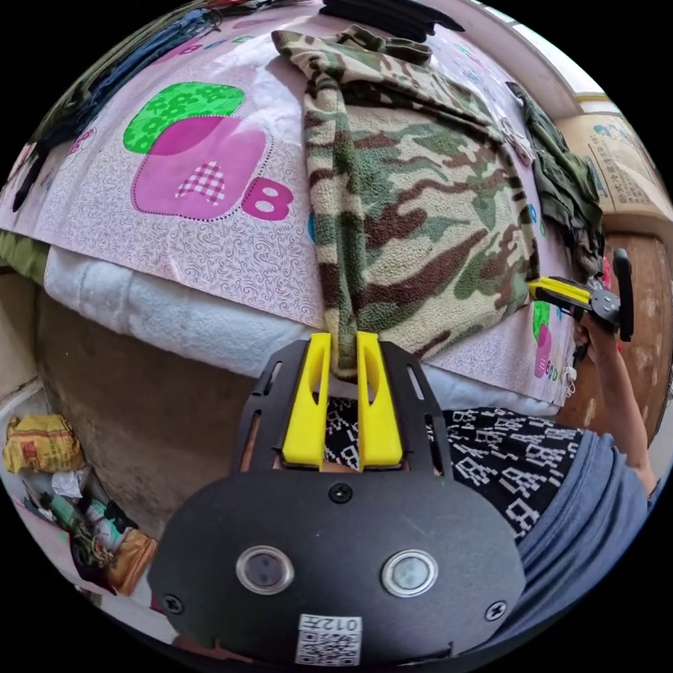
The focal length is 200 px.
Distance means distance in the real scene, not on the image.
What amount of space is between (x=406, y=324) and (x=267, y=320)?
0.433ft

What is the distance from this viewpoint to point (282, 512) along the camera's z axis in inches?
1.60

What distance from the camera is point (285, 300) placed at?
171 mm

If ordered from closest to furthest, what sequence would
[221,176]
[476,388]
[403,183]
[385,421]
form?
[385,421], [221,176], [403,183], [476,388]

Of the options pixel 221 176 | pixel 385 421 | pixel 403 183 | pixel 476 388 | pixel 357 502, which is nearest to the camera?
pixel 357 502

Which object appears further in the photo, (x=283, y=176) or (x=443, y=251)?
(x=443, y=251)

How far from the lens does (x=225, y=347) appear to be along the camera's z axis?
0.547 ft

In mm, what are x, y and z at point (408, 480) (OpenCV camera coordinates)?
(21, 42, 49)

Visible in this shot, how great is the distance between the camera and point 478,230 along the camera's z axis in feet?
0.725

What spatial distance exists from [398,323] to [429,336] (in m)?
0.043

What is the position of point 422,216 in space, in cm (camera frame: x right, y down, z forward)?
(9.3, -12.9, 18.9)

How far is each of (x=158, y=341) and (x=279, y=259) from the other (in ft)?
0.459

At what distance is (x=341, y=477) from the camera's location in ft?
0.165

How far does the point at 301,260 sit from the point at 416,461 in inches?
6.53

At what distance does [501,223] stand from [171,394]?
1.315 meters

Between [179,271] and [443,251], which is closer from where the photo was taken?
[179,271]

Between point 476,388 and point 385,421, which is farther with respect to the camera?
point 476,388

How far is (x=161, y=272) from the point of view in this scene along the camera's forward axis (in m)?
0.127

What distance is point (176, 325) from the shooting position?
148 millimetres

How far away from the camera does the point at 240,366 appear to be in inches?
7.02

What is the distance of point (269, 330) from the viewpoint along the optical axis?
173mm

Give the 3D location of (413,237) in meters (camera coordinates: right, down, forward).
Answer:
(0.079, -0.101, 0.188)

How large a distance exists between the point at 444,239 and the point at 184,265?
26.2 centimetres
